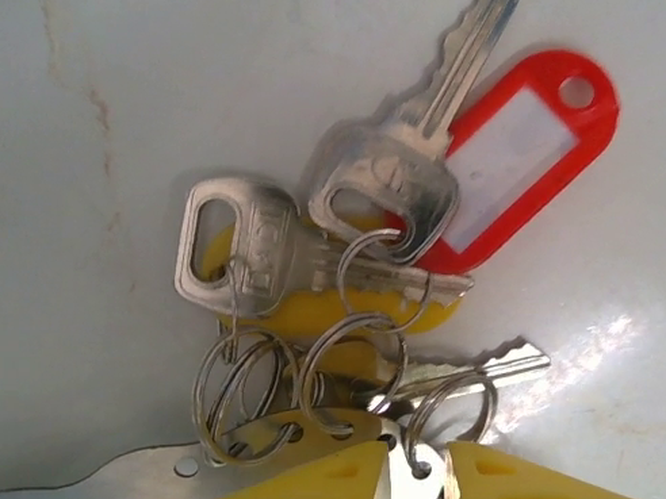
If the arms must not cross, with one working from the image's left and the other from its right, which object goes to the left arm, the red tag located at column 517, row 164 or the yellow tag located at column 340, row 309?
The yellow tag.
An instruction says 'move ___ from the red tag located at column 517, row 164 to reach the yellow tag located at column 340, row 309' in the camera's view. Which word would make it wrong, left or right?
Right.
